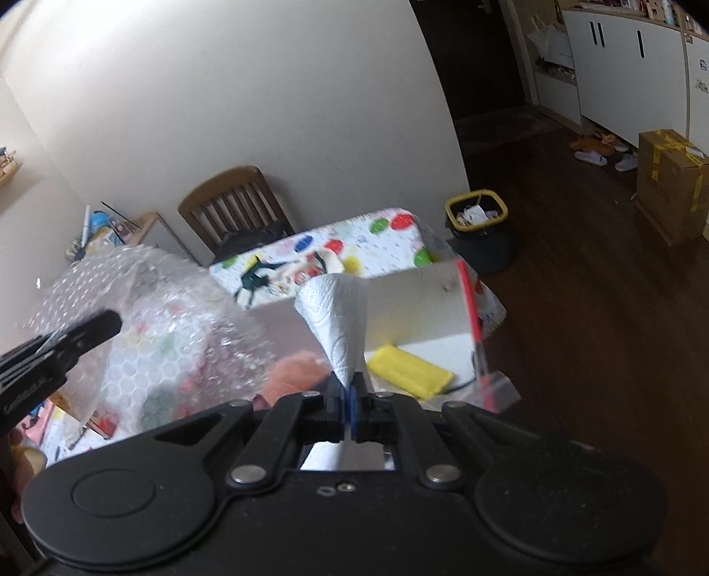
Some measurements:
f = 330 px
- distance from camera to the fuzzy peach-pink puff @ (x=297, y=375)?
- Roughly 11.1in.
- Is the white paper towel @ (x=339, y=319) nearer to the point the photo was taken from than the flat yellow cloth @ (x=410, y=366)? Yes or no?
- yes
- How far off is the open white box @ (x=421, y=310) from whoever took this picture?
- Approximately 12.1in.
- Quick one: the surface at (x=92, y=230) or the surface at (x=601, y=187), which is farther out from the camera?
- Looks like the surface at (x=601, y=187).
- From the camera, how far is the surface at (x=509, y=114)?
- Maybe 83.9in.
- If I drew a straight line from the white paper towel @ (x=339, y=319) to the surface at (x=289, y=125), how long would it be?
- Roughly 43.3in in a straight line.
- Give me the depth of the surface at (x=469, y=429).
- Estimated at 3.2in.
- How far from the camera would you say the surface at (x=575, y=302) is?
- 39.4in or so.
